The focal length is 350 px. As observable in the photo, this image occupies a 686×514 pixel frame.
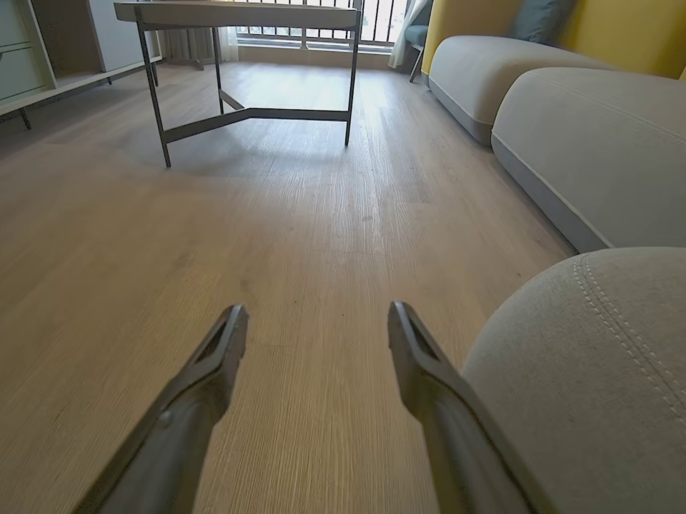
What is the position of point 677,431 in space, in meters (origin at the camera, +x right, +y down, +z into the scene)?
(0.157, 0.082, 0.172)

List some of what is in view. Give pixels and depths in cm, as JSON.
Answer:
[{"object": "floor", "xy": [143, 250], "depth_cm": 79.6}]

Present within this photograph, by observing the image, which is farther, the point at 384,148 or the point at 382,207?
the point at 384,148

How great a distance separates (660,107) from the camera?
0.723m

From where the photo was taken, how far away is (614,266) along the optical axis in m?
0.265

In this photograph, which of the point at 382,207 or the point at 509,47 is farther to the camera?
the point at 509,47

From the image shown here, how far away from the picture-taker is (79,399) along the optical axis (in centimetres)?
49.6

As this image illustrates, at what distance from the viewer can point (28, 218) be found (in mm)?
870

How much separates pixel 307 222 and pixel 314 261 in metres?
0.174

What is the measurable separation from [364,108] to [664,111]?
143.7 cm

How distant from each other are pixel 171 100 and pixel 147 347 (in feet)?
5.770

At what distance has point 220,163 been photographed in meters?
1.234

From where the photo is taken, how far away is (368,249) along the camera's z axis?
2.846 feet

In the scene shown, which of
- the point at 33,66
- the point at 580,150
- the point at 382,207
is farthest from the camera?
the point at 33,66

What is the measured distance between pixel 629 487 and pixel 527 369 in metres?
0.097

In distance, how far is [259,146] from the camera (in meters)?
1.373

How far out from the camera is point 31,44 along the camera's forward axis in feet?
3.856

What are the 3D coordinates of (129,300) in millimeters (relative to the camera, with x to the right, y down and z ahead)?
(-421, 87, 667)
